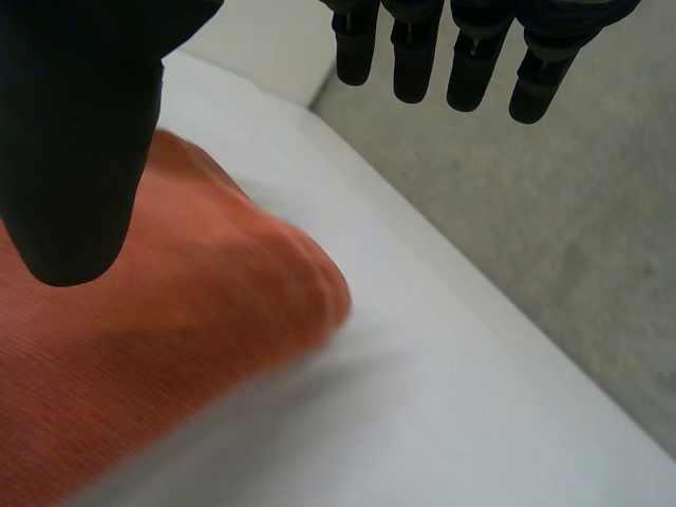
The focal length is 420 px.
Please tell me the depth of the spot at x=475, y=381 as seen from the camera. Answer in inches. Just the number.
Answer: 14.3
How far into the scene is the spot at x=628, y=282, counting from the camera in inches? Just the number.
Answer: 21.2
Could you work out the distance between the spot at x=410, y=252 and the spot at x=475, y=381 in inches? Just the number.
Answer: 7.9
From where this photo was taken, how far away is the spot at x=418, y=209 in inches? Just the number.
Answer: 29.1
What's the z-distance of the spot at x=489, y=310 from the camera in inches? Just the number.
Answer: 21.2
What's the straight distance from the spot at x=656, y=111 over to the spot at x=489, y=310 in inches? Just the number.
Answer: 13.0
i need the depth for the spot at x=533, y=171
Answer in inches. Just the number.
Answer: 24.3
